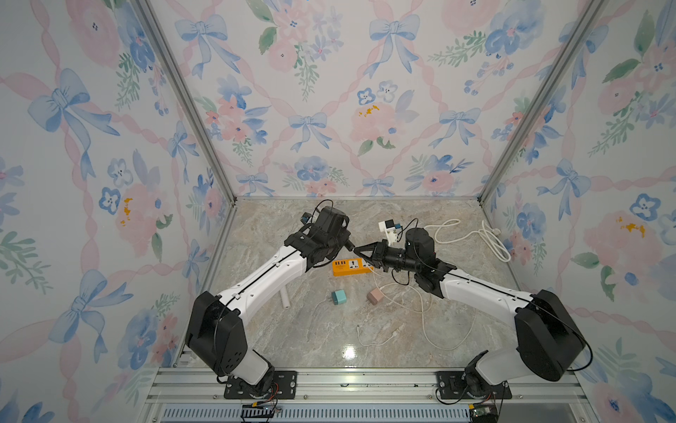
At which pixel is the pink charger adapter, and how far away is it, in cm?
(374, 297), 90.6 cm
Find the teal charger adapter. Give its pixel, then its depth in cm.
(339, 296), 90.4 cm
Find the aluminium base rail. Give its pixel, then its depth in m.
(415, 387), 0.767 m
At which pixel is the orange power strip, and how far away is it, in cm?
(353, 267), 97.3 cm
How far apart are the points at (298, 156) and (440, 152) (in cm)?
58.5
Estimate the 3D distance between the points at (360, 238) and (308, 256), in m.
0.55
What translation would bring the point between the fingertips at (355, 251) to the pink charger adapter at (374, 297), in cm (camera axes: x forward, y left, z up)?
11.5, -7.1, -17.0
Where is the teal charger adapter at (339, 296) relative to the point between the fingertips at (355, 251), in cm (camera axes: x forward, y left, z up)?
11.3, 4.9, -16.8
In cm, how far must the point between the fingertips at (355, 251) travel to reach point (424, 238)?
22.3
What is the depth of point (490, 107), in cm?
93.2
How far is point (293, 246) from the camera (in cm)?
57.2
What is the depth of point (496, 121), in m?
0.97
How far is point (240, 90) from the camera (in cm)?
89.3
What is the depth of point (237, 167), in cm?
113.3
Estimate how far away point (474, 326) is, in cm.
86.4
